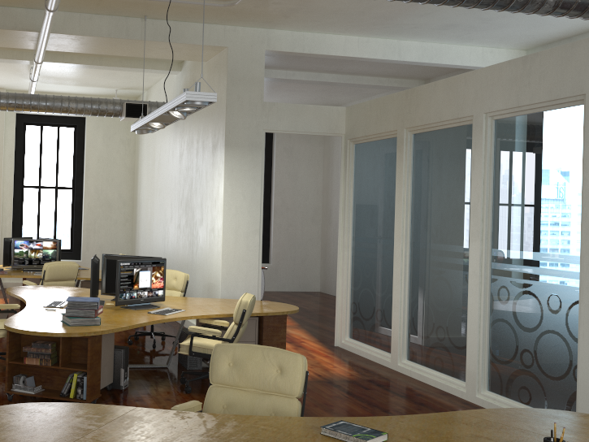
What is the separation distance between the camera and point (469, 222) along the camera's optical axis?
8.15 metres

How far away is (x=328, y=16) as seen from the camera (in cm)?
958

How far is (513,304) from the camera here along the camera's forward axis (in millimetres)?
7503

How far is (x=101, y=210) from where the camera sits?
52.5 feet

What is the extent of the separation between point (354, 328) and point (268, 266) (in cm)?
737

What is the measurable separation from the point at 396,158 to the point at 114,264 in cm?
373

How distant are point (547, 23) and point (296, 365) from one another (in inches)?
290

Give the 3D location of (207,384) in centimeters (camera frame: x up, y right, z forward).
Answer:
(-176, -93, 776)

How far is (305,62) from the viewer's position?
1248 cm

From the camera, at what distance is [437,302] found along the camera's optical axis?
28.3 feet

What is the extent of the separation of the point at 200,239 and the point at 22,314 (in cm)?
423

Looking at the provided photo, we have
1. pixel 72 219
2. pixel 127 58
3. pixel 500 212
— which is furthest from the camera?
pixel 72 219

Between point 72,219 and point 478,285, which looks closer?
point 478,285

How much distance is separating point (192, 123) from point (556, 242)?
247 inches

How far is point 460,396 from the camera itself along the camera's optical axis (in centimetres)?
810

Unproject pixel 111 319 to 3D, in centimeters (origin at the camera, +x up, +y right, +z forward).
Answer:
(-100, -181, 704)

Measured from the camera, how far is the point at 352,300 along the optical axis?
10476mm

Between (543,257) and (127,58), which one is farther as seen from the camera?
(127,58)

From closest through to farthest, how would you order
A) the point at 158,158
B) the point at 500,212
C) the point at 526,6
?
the point at 526,6 < the point at 500,212 < the point at 158,158

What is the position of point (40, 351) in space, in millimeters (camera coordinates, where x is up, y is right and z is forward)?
(-1218, -2328, 6391)

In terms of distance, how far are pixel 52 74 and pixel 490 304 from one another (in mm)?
9292

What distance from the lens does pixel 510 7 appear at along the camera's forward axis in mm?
5547

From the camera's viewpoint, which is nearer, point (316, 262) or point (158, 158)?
point (158, 158)
